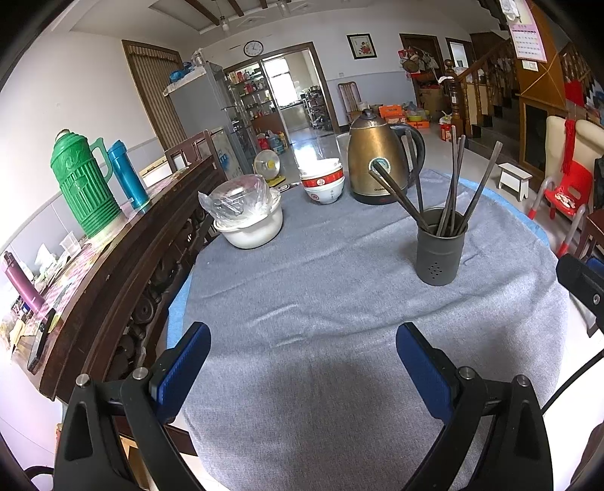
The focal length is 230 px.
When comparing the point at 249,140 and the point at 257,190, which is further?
the point at 249,140

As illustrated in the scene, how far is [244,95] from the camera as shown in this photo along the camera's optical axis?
355.4cm

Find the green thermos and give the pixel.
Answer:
[83,185]

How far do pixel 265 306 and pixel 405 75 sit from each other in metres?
5.157

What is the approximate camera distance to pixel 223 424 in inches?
9.91

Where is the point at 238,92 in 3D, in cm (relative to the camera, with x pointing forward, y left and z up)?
(346.2, 119.1, 317.9)

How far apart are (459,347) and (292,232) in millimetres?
443

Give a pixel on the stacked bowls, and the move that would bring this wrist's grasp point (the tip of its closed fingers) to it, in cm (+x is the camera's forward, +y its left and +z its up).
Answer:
[323,183], offset (43.0, -5.6, 22.5)

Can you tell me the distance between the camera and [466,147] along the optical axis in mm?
2169

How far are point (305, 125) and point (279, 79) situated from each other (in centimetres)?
119.3

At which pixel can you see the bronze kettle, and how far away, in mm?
(372,155), 482 mm

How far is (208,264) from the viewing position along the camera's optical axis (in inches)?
22.39

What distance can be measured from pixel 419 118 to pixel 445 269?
14.288 ft

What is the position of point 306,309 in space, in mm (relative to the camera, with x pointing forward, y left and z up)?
(377, -8, -82)

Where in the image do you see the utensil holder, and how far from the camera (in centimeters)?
(441, 247), 27.8 centimeters

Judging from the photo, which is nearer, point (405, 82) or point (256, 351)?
point (256, 351)

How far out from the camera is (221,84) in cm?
228.9

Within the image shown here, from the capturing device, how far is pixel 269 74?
3.439 meters

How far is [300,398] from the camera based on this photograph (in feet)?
0.864

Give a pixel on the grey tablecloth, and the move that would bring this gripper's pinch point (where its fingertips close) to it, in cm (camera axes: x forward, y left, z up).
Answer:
(302,302), offset (26.0, -0.2, -3.9)

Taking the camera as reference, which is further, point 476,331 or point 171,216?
point 171,216

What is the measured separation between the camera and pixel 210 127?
7.768 ft
